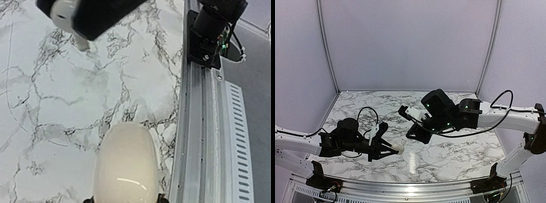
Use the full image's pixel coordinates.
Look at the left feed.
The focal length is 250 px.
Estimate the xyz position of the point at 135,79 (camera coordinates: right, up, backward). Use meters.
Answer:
(0.000, 0.033, -0.372)

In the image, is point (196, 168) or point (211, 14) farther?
point (211, 14)

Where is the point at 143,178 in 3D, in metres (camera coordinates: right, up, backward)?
(0.003, -0.026, -0.084)

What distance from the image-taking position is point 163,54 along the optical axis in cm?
43.2

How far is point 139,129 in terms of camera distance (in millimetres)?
106

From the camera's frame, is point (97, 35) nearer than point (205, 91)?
Yes

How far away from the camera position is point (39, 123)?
27.8 centimetres

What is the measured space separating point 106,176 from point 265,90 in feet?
1.58

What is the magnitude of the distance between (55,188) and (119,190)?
186mm

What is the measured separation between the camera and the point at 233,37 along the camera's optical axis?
1.879ft

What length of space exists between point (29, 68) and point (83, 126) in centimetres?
11.3

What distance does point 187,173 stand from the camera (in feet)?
0.99

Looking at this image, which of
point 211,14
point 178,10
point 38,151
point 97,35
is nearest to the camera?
point 97,35

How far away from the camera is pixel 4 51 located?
12.74 inches

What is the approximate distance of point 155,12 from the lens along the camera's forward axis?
0.52 meters

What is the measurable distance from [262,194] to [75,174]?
25.5 cm

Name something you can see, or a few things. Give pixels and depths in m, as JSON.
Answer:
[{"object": "charging case", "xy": [126, 186], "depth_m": 0.080}]

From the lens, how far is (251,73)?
19.66 inches
